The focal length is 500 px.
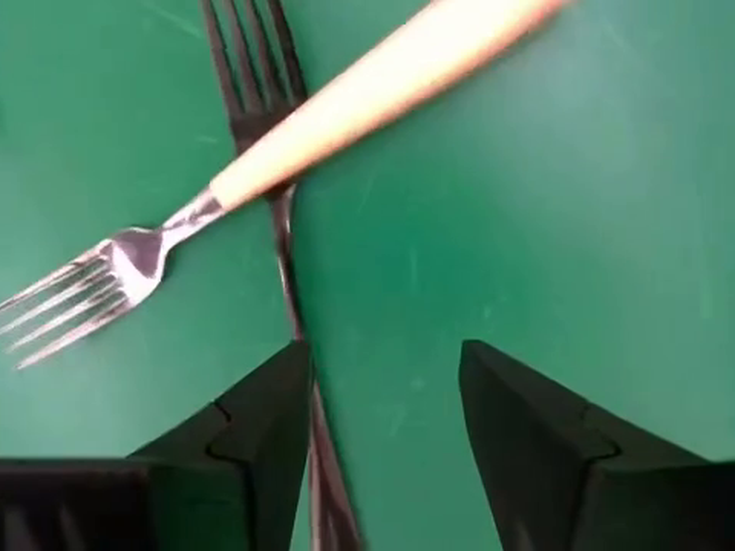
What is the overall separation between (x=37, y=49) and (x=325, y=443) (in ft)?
0.553

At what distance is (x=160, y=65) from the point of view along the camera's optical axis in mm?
157

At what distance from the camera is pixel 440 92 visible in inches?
5.69

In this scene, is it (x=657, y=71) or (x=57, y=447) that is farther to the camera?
(x=57, y=447)

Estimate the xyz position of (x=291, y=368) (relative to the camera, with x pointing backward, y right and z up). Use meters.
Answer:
(-0.088, -0.014, -0.017)

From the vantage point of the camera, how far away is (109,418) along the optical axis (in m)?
0.183

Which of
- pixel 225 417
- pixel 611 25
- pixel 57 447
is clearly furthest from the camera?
pixel 57 447

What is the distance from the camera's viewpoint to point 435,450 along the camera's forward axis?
164 millimetres

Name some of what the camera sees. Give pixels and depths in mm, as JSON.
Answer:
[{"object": "tan-handled fork", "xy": [288, 153], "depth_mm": 141}, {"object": "dark fork", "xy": [288, 260], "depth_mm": 158}]

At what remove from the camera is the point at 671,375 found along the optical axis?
0.148 m

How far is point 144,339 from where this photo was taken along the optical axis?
176 millimetres

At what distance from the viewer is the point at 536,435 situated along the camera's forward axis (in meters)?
0.073

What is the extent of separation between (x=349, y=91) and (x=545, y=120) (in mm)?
56

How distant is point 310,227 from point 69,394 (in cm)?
11.9

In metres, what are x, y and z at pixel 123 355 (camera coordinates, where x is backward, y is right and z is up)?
(-0.178, -0.091, -0.030)

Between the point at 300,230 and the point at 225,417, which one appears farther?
the point at 300,230

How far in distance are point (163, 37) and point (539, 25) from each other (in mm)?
115

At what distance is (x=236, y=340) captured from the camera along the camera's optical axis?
17.0cm
